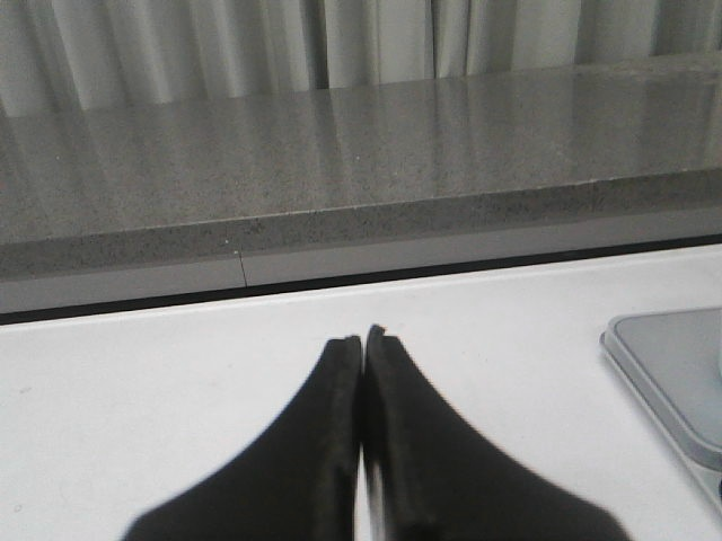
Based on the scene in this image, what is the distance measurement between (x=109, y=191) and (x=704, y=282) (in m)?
0.659

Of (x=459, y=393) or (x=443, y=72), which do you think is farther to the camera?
(x=443, y=72)

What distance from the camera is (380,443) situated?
8.9 cm

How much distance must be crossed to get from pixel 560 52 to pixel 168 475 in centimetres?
108.1

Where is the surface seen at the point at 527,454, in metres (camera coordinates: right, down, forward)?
(0.115, 0.146, 0.389)

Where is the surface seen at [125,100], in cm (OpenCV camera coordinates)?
(-48.3, -29.6, 113.8)

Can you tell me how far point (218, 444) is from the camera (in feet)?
1.375

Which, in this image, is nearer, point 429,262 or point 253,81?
point 429,262

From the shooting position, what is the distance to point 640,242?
0.622 meters

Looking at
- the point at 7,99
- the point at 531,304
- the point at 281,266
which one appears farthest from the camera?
the point at 7,99

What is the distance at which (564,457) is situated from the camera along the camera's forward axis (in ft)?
1.259

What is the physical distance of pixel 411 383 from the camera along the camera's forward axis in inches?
3.80

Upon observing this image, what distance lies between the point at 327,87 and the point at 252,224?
2.169ft

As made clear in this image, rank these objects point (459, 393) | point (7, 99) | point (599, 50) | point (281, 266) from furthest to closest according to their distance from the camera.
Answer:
point (599, 50) → point (7, 99) → point (281, 266) → point (459, 393)

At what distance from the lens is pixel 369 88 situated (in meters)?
1.100

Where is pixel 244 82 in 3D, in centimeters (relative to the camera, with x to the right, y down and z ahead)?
(-23.7, -32.8, 111.8)

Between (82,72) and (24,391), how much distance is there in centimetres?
78.5

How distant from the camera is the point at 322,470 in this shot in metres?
0.069

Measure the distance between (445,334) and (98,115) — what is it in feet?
2.824

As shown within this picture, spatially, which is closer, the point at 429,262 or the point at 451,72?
the point at 429,262

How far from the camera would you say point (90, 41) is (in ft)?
3.495

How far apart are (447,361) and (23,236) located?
1.438ft

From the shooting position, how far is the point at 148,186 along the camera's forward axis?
0.666m
